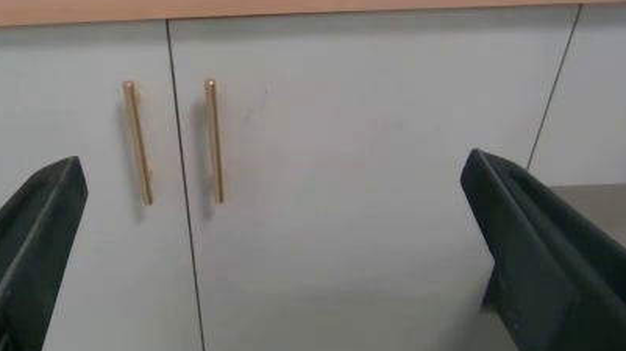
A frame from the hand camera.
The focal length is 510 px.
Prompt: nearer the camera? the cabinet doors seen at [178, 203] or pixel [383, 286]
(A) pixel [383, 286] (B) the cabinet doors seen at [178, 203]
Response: B

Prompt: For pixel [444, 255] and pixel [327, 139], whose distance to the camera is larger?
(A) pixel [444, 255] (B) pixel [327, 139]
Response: A

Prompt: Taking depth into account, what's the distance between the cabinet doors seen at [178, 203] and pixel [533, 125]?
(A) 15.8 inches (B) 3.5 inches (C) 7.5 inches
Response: A

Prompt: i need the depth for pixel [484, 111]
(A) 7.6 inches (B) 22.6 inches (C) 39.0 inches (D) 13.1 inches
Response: B

